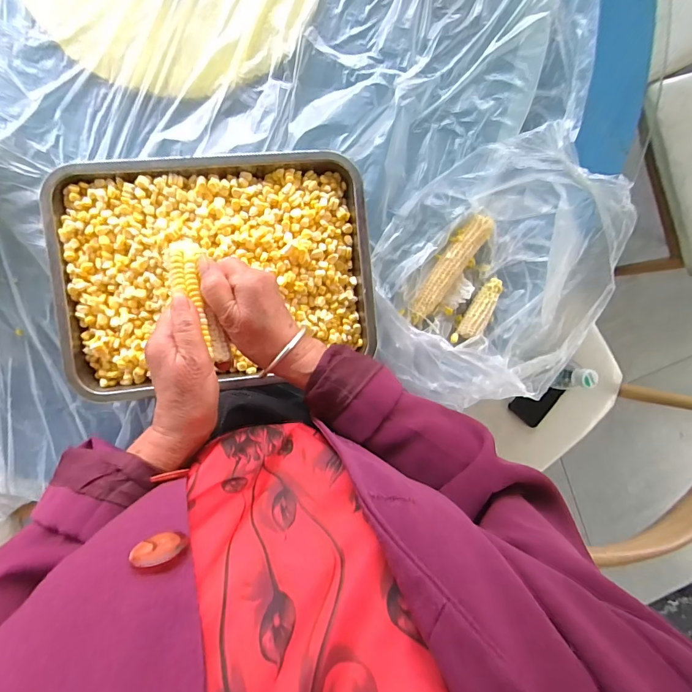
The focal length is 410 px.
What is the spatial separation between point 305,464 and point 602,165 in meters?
0.63

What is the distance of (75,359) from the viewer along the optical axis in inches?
17.79

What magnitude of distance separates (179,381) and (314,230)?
0.835 feet

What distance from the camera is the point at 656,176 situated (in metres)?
0.99

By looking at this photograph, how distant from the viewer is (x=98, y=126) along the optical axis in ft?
1.56

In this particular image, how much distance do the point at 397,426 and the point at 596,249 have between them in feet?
1.08

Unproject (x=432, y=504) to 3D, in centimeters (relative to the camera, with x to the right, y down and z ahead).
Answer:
(5.2, 9.7, 24.6)

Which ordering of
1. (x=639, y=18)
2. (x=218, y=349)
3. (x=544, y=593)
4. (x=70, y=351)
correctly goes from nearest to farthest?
(x=544, y=593) < (x=218, y=349) < (x=70, y=351) < (x=639, y=18)

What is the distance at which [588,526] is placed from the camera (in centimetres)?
139.9

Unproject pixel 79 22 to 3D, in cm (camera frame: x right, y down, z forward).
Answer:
(-30.5, -37.0, 46.4)

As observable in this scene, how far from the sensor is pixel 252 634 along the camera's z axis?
0.582 ft

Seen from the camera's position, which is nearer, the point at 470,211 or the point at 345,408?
the point at 345,408

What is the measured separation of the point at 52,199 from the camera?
43.8 cm

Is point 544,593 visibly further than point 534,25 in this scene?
No

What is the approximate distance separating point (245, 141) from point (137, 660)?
491 millimetres

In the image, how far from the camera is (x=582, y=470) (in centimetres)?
138.7

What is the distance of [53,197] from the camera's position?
17.28 inches

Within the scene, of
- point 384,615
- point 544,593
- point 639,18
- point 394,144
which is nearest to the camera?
point 384,615

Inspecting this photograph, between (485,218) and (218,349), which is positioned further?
(485,218)

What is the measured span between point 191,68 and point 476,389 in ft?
1.68

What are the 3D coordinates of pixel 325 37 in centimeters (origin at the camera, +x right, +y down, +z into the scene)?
(-2.5, -38.1, 50.1)

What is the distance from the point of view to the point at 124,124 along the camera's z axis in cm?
47.7

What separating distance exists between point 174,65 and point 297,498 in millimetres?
514
